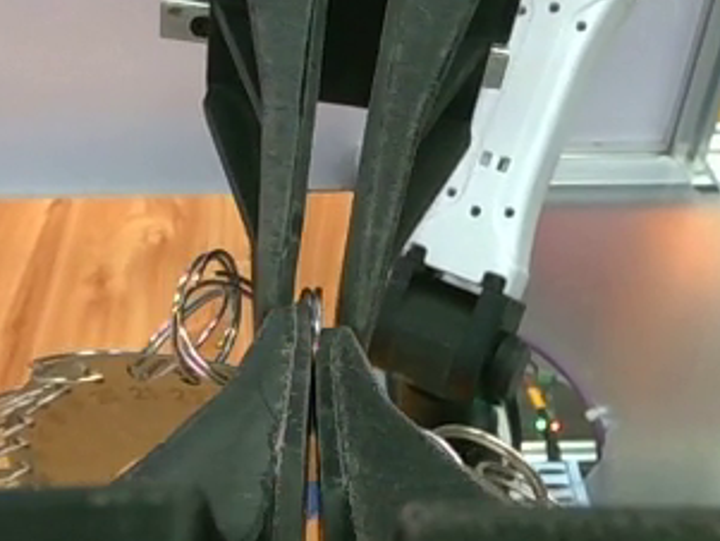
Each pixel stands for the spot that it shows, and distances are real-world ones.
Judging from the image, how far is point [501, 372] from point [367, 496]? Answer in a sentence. The distance separating point [501, 372] and point [367, 496] is roughly 45.0 centimeters.
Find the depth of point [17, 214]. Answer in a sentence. The distance between the lens and point [17, 214] is 77.7 centimeters.
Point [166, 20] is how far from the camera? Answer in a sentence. From the lens, point [166, 20] is about 20.3 centimeters away.
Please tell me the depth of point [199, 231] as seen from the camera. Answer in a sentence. The z-distance from the camera to point [199, 231] is 76.8 centimeters.
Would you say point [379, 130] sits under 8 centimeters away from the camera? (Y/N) N.
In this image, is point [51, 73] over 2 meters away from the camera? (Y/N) N.
